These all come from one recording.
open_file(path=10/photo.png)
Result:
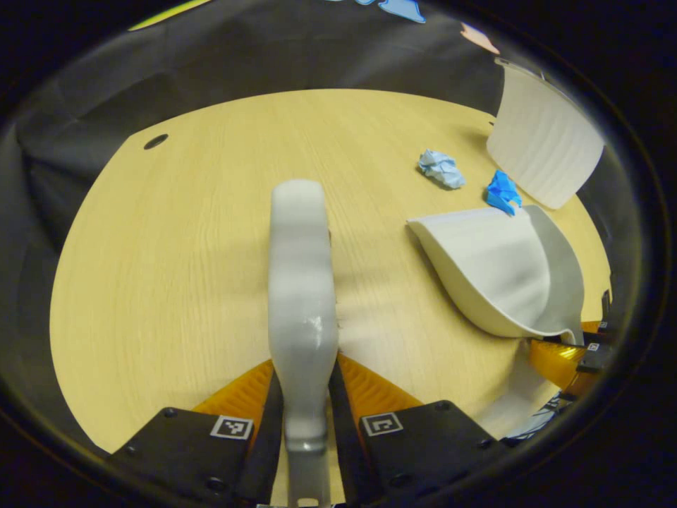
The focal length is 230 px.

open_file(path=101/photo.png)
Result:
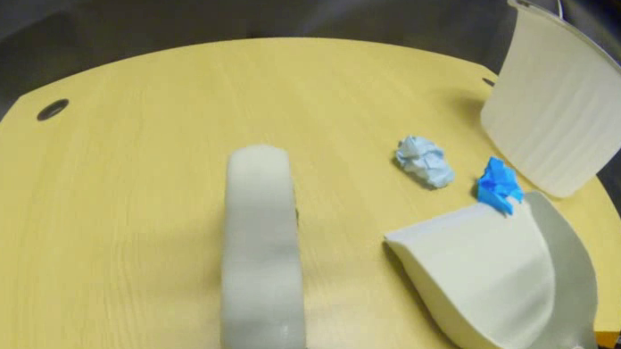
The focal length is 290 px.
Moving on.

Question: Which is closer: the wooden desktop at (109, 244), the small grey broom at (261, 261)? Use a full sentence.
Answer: Checking the wooden desktop at (109, 244) against the small grey broom at (261, 261), the one with less depth is the small grey broom.

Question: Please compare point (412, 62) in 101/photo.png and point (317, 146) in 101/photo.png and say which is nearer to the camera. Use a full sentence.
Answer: Of point (412, 62) in 101/photo.png and point (317, 146) in 101/photo.png, the shallower in depth is point (317, 146) in 101/photo.png.

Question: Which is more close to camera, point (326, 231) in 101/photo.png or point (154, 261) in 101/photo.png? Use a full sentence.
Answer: Measured from the camera, the closer of point (326, 231) in 101/photo.png and point (154, 261) in 101/photo.png is point (154, 261) in 101/photo.png.

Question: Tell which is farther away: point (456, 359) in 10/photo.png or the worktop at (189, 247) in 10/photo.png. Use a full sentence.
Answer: Of point (456, 359) in 10/photo.png and the worktop at (189, 247) in 10/photo.png, the one sitting further away is the worktop at (189, 247) in 10/photo.png.

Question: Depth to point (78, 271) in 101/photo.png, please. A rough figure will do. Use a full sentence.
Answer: The photo places point (78, 271) in 101/photo.png at a depth of 148 mm.

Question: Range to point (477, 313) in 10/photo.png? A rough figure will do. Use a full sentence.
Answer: Looking through the camera, point (477, 313) in 10/photo.png is about 150 mm away.

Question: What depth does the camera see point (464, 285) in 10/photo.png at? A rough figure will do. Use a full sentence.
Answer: Point (464, 285) in 10/photo.png has a depth from the camera of 150 mm.

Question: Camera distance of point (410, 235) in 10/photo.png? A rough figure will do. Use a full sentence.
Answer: The estimated depth of point (410, 235) in 10/photo.png from the camera is 201 mm.

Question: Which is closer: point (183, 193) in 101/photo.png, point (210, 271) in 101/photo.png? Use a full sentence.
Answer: Between point (183, 193) in 101/photo.png and point (210, 271) in 101/photo.png, the one that comes first in depth is point (210, 271) in 101/photo.png.

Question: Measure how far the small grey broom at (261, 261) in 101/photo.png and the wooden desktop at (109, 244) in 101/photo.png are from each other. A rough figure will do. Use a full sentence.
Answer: The small grey broom at (261, 261) in 101/photo.png and the wooden desktop at (109, 244) in 101/photo.png are 142 mm apart.

